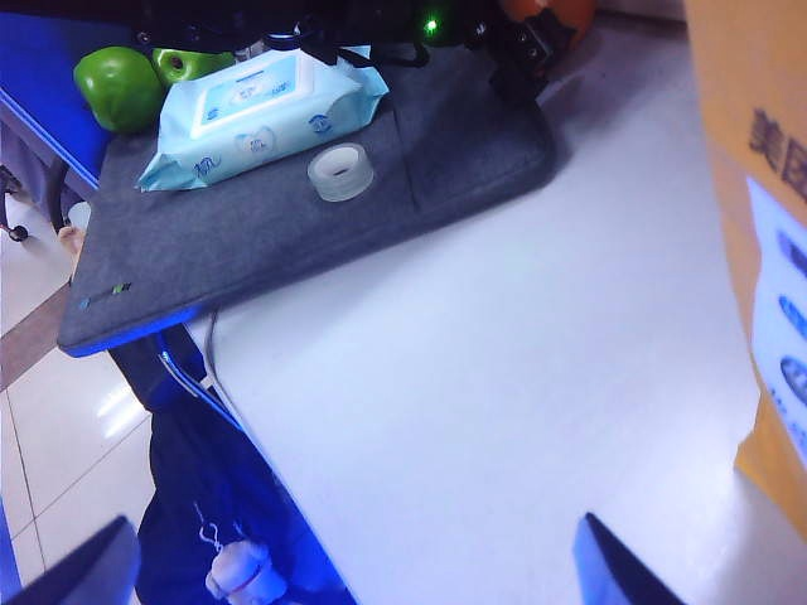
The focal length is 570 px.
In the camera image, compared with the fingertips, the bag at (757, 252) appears higher.
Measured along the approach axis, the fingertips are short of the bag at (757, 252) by 4.1 centimeters.
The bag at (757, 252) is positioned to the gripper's right.
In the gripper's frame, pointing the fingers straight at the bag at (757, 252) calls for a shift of 7.6 centimeters to the right and 3.0 centimeters up.
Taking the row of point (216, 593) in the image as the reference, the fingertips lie above it.
